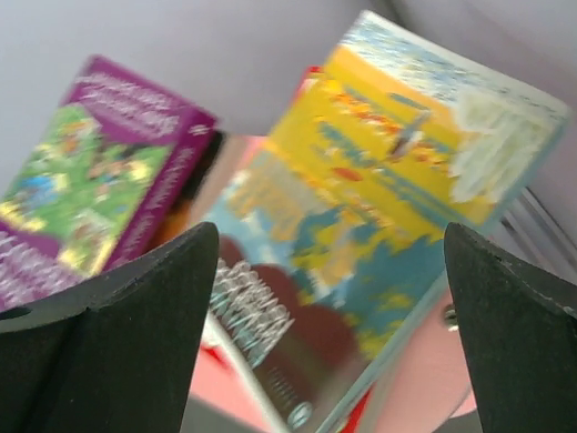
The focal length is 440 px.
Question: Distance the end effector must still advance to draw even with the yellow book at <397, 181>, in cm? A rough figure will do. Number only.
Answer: 5

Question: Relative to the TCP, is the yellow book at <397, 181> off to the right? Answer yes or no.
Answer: Yes

